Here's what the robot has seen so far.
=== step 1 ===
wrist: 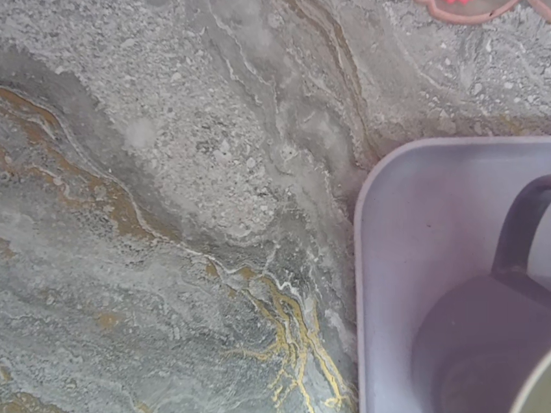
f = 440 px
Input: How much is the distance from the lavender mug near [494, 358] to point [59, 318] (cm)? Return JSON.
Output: {"result_cm": 17}
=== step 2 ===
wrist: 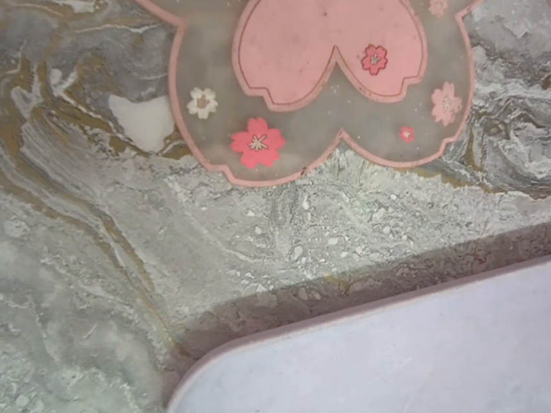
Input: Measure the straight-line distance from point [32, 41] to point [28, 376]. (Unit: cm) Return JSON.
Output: {"result_cm": 11}
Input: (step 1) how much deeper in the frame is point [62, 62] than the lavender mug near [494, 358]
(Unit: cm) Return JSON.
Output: {"result_cm": 7}
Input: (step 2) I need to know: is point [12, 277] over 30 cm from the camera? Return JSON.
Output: {"result": false}
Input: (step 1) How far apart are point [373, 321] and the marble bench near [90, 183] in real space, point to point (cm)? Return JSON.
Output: {"result_cm": 13}
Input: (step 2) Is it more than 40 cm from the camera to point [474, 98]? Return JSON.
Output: {"result": false}
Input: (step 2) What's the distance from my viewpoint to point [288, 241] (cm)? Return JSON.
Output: {"result_cm": 18}
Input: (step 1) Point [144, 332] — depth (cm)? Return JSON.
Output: {"result_cm": 20}
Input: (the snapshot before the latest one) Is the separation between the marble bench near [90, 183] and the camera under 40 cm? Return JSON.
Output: {"result": true}
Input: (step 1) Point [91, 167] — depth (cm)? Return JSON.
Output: {"result_cm": 20}
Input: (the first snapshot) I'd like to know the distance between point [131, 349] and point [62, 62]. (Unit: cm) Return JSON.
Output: {"result_cm": 12}
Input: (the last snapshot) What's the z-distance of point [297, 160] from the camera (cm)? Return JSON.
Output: {"result_cm": 17}
